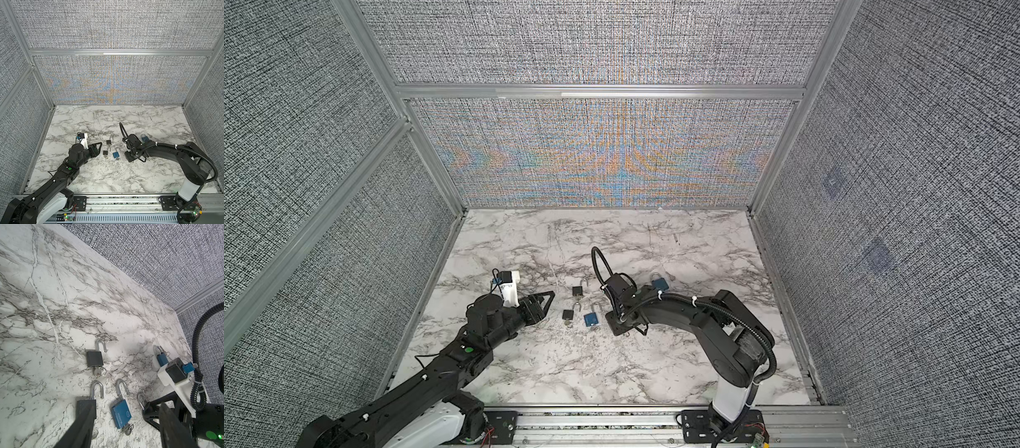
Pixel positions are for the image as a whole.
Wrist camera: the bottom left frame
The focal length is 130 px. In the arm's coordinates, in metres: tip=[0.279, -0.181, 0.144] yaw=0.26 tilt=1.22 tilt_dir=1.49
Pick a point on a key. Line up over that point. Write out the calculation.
Key: pixel (128, 428)
Going straight down, the gripper lands at: (58, 423)
Error right in the picture ~ 0.132 m
Error up in the picture ~ -0.004 m
Picture right, in the arm's axes = (cos(yaw), sin(yaw)) = (cos(0.26), sin(0.26)) = (0.966, 0.257)
Picture up, in the arm's axes = (-sin(yaw), cos(yaw)) = (-0.257, 0.966)
Move = error right * picture right + error up * picture up = 0.132 * (0.966, 0.257) + (-0.004) * (-0.257, 0.966) = (0.129, 0.030) m
New position = tip + move = (0.279, -0.181) + (0.129, 0.030) = (0.408, -0.151) m
Length of the move = sqrt(0.129**2 + 0.030**2) = 0.132 m
Already lined up (within 0.02 m)? 0.132 >= 0.02, so no
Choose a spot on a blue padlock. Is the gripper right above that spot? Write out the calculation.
Blue padlock: pixel (120, 414)
Going straight down, the gripper lands at: (58, 423)
Error right in the picture ~ 0.102 m
Error up in the picture ~ 0.014 m
Picture right, in the arm's axes = (cos(yaw), sin(yaw)) = (cos(0.26), sin(0.26)) = (0.966, 0.257)
Picture up, in the arm's axes = (-sin(yaw), cos(yaw)) = (-0.257, 0.966)
Move = error right * picture right + error up * picture up = 0.102 * (0.966, 0.257) + 0.014 * (-0.257, 0.966) = (0.095, 0.040) m
New position = tip + move = (0.279, -0.181) + (0.095, 0.040) = (0.374, -0.141) m
Length of the move = sqrt(0.095**2 + 0.040**2) = 0.103 m
Lined up (within 0.02 m)? 0.103 >= 0.02, so no
